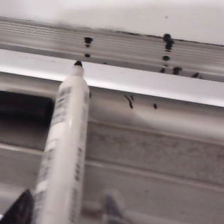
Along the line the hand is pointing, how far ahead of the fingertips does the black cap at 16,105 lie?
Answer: Projected onto the approach axis, the distance from the fingertips to the black cap at 16,105 comes to 0.056 metres.
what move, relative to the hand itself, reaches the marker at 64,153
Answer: The move that takes the tool tip to the marker at 64,153, in its own frame, is 0.000 metres left, 0.012 metres up and 0.008 metres forward.
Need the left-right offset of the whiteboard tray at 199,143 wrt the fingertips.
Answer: The TCP must translate sideways to align with the whiteboard tray at 199,143, by 0.055 metres right.
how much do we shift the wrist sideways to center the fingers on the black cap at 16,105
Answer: With respect to the gripper tips, the lateral displacement of the black cap at 16,105 is 0.029 metres left.
